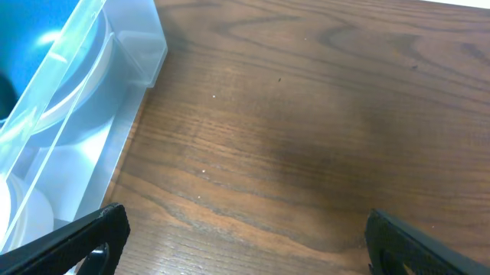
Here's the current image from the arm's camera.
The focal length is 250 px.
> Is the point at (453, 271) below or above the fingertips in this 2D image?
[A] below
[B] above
A
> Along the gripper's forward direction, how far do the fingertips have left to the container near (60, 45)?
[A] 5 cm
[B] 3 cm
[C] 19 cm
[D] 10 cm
D
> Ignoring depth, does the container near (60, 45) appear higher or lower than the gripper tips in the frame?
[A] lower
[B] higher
B
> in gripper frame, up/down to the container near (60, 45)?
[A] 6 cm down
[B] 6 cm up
B
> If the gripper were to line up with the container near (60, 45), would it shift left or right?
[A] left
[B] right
A
